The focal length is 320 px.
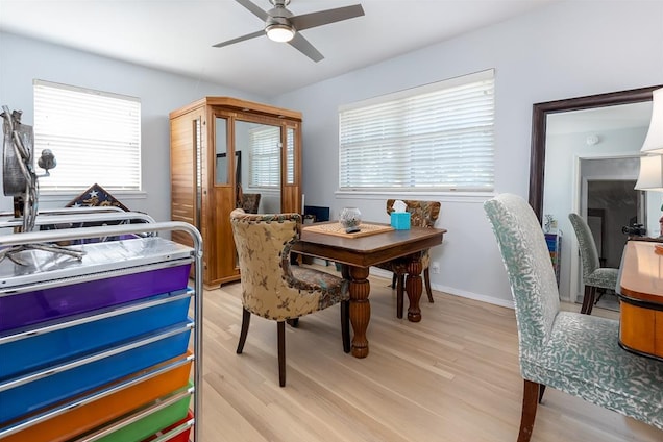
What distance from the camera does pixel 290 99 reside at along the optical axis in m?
4.88

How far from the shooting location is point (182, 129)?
12.1ft

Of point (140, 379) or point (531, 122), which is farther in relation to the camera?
point (531, 122)

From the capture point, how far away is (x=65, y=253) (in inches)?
34.6

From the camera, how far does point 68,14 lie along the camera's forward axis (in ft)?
8.70

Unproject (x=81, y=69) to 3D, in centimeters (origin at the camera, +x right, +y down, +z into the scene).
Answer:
(-263, -160, 338)

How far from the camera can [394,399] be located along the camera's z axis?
1634mm

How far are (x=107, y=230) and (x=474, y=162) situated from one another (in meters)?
3.08

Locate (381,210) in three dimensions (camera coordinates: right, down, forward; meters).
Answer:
(0.60, -0.13, 3.84)

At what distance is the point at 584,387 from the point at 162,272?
1.43 meters

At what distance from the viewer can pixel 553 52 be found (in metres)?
2.60

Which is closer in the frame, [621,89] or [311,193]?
[621,89]

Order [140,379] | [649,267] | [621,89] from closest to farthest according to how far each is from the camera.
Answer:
[140,379] < [649,267] < [621,89]

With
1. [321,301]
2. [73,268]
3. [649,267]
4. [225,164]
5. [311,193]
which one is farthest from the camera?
[311,193]

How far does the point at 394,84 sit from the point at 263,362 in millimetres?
3128

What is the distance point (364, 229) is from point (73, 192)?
313 cm

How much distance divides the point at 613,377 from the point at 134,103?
462cm

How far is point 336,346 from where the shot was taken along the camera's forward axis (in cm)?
220

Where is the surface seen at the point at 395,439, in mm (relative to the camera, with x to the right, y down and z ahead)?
(277, 944, 1378)

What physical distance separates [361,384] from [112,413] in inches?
48.3

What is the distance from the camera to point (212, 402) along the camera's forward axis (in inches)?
63.7

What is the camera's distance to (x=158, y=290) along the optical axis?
934 millimetres

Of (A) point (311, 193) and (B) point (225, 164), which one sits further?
(A) point (311, 193)
